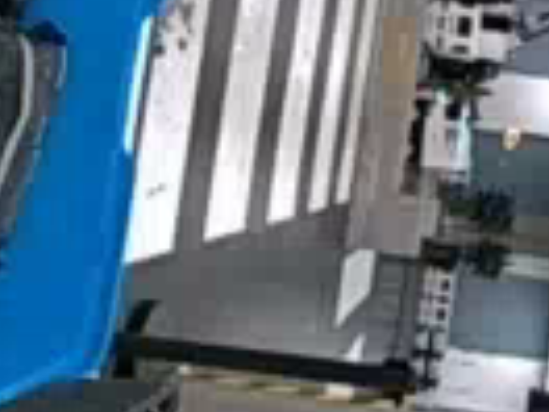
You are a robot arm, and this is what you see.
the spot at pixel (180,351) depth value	103 inches
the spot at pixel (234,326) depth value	164 inches
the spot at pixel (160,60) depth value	110 inches
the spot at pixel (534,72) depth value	435 inches
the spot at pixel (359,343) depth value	327 inches
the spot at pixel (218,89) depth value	132 inches
